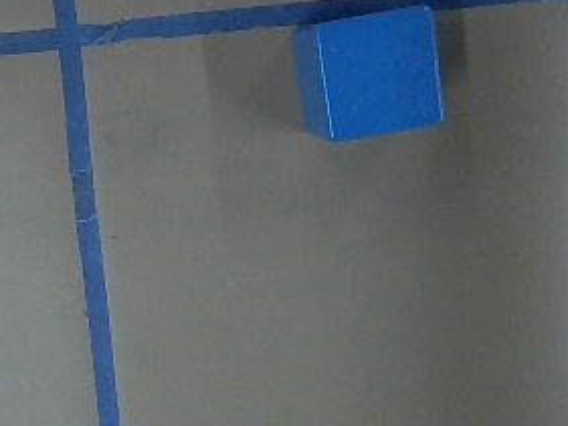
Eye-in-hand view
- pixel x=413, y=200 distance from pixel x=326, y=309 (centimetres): 7
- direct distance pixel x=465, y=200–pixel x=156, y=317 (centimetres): 16
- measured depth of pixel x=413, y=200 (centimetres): 46
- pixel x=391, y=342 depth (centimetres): 47
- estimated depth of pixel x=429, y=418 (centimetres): 48
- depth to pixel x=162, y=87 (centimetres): 43
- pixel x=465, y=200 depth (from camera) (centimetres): 47
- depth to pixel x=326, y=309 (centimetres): 46
